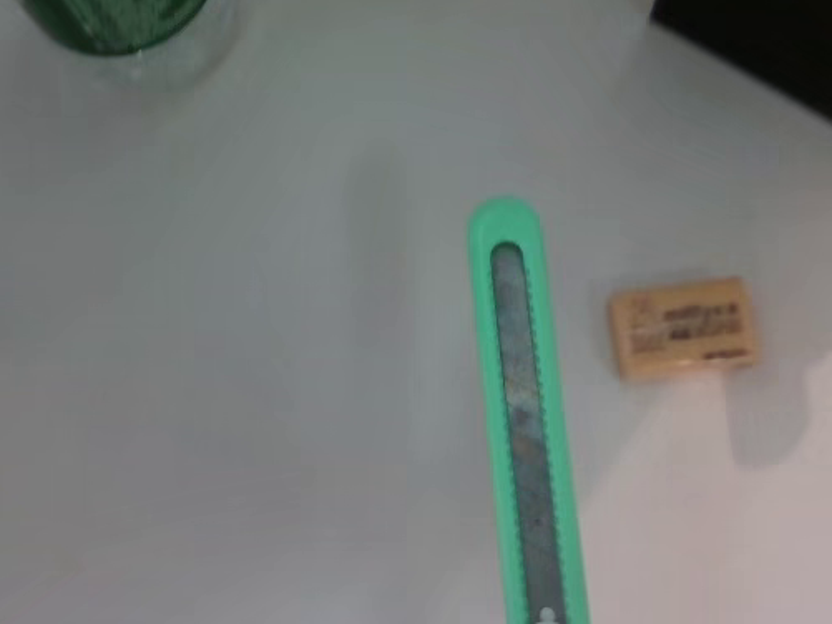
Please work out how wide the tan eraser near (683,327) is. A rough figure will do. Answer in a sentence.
I'd put it at 2 cm.
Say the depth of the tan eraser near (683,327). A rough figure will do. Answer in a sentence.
The tan eraser near (683,327) sits about 25 cm away.
